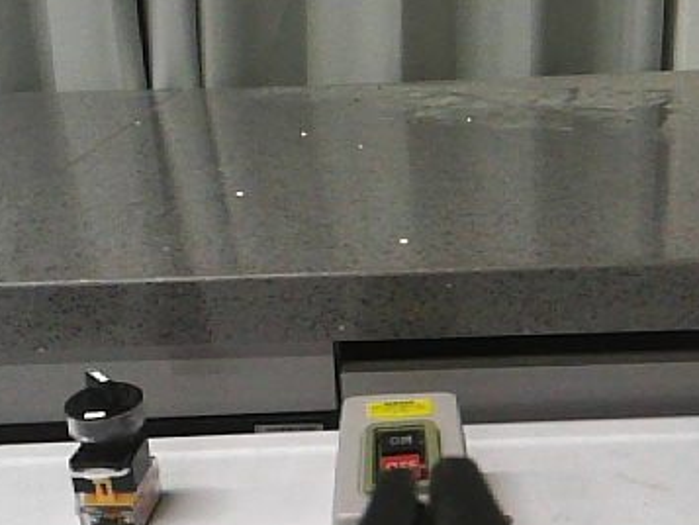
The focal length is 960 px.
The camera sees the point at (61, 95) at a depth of 43.6 inches.
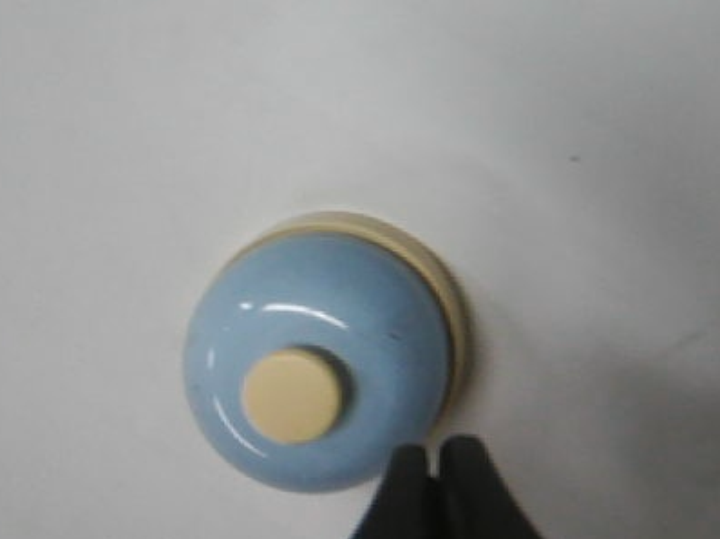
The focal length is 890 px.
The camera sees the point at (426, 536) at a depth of 3.6 inches.
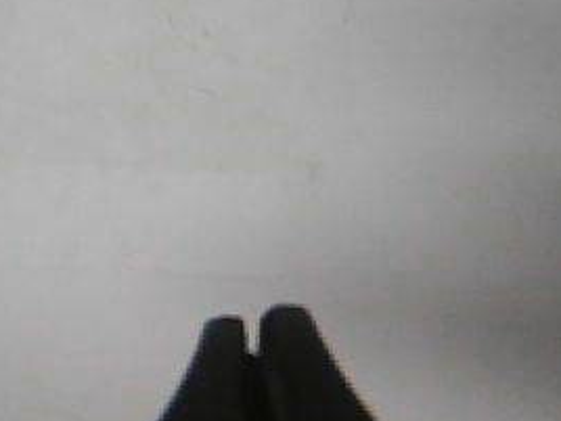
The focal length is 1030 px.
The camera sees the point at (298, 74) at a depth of 11.4 inches.
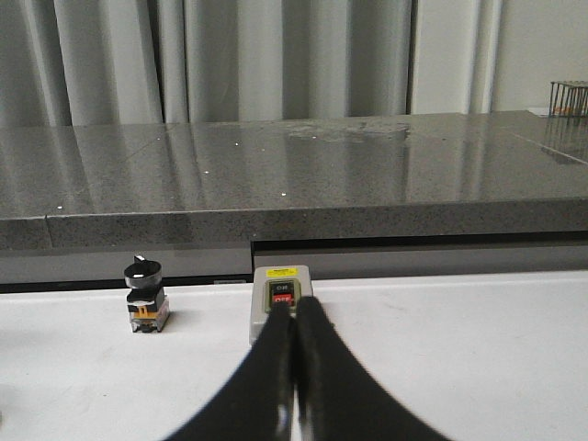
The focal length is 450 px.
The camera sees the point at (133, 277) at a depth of 17.1 inches.
